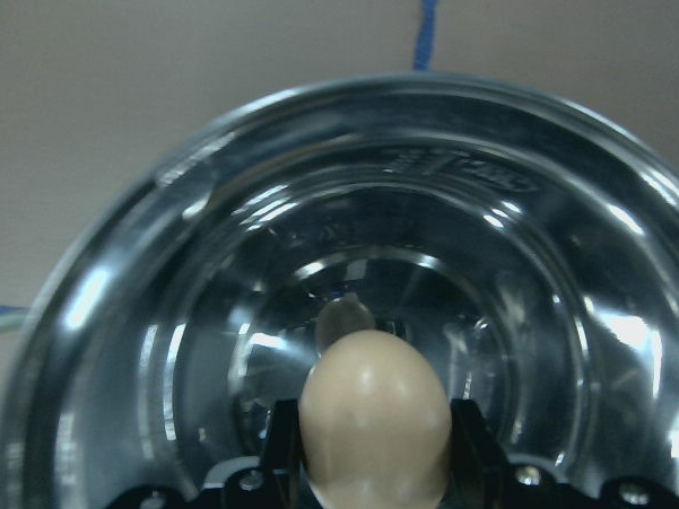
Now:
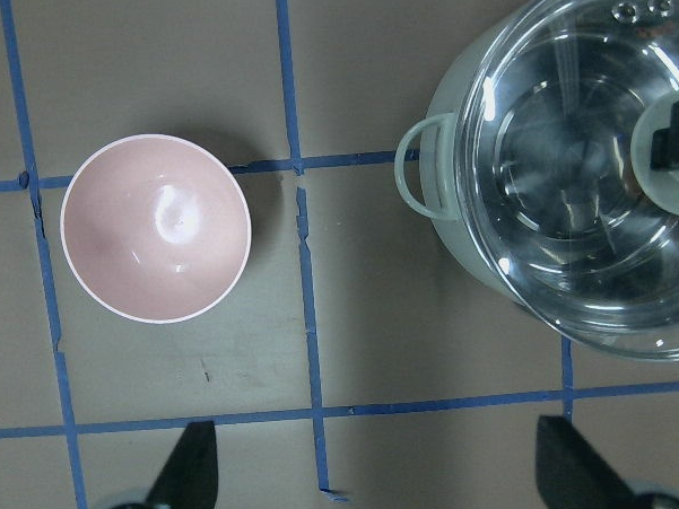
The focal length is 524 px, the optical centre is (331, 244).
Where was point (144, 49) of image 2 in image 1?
out of view
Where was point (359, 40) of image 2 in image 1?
[93, 135]
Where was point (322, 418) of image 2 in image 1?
out of view
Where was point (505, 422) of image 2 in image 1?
out of view
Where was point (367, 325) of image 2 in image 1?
out of view
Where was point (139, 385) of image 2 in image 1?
out of view
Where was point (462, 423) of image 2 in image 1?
out of view
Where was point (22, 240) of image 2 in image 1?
out of view
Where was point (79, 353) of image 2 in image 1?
out of view
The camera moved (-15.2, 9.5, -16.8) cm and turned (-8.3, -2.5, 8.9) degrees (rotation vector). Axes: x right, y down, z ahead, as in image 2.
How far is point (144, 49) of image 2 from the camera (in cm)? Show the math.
In image 1: out of view, so can't triangulate
Depth ≈ 45.0 cm
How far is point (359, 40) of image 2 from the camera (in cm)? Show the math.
In image 1: (93, 135)
Lens distortion: small
Without the rotation = (93, 135) rotated by (8.3, 2.5, -8.9) degrees = (92, 94)
Disparity in x = 92 - 359 = -267 px
Pixels from centre = 92 - 331 = -239 px
Depth = (focal length * move right - pixels from centre * move ahead) / disparity = (524 * (-15.2) - (-239) * (-16.8)) / (-267) = (-7964.8 - 4015.2) / (-267) = -11980 / (-267) = 44.9 cm
